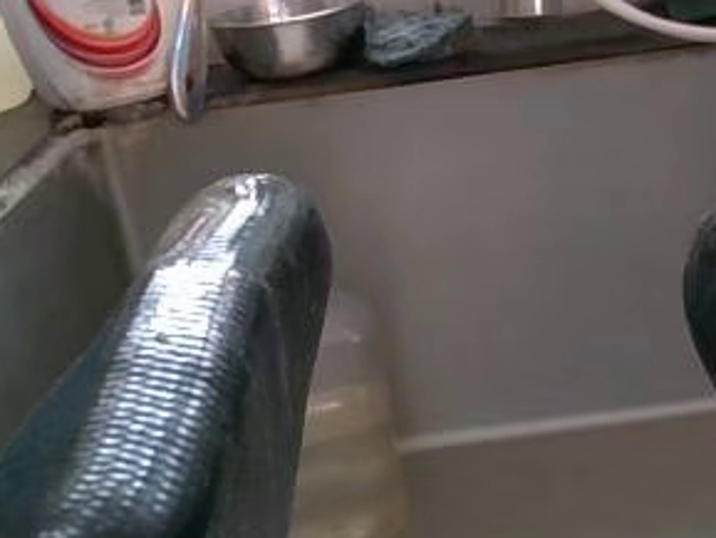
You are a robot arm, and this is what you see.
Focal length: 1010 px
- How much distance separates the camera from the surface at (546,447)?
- 0.578 m
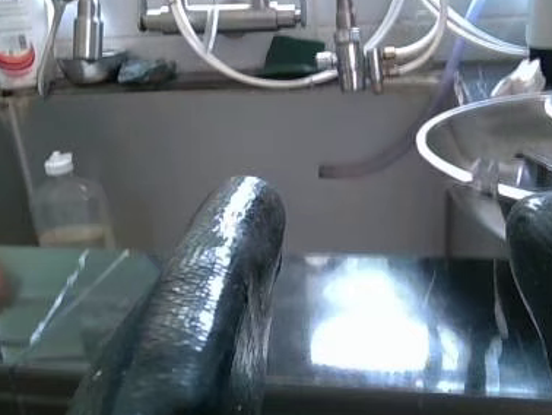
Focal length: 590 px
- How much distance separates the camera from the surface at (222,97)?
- 0.658 m
